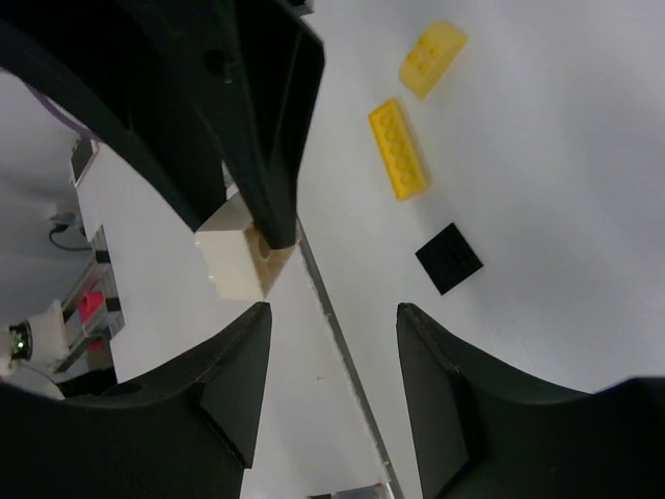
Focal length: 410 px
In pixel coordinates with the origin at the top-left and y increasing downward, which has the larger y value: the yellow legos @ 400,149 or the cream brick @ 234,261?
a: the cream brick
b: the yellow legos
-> a
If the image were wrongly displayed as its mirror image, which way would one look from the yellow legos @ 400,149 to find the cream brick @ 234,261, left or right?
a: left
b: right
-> b
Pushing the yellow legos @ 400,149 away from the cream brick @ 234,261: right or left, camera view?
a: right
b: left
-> a
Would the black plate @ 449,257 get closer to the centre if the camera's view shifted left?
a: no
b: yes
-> a
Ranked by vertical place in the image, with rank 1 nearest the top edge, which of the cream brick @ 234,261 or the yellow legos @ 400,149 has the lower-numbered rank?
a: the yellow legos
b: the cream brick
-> a
